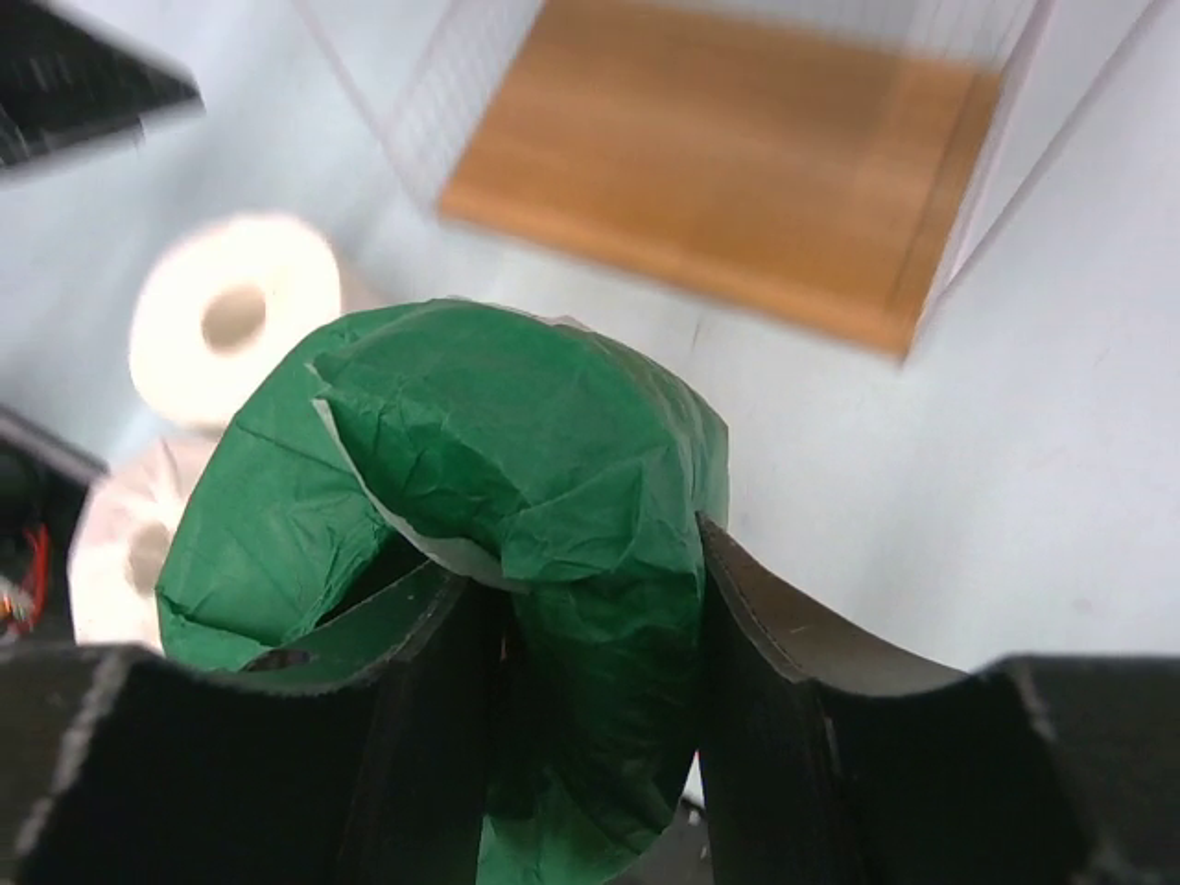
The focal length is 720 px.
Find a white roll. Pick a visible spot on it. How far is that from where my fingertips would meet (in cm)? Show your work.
Where the fingertips would meet: at (592, 529), depth ≈ 14.9 cm
White roll: at (240, 290), depth ≈ 34.5 cm
Ahead = object depth − fingertip depth = 34.5 − 14.9 = 19.6 cm
Right of the fingertips ≈ -17.1 cm
Down from the fingertips ≈ -9.2 cm
Straight-line distance = √(ahead² + right² + down²) = √(19.6² + (-17.1)² + (-9.2)²) = 27.6 cm
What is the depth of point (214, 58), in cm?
52.0
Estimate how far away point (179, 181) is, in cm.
49.6
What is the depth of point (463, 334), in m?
0.114
